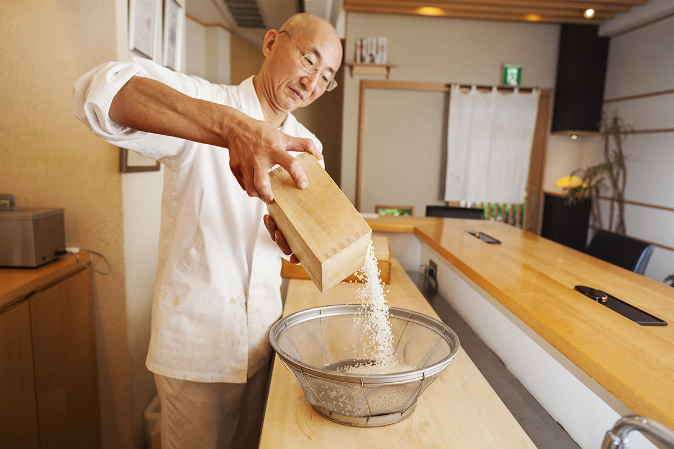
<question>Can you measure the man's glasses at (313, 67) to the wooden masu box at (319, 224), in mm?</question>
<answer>484</answer>
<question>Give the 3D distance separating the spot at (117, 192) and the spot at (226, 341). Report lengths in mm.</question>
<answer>643</answer>
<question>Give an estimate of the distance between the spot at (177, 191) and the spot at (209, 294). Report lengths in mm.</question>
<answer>236</answer>
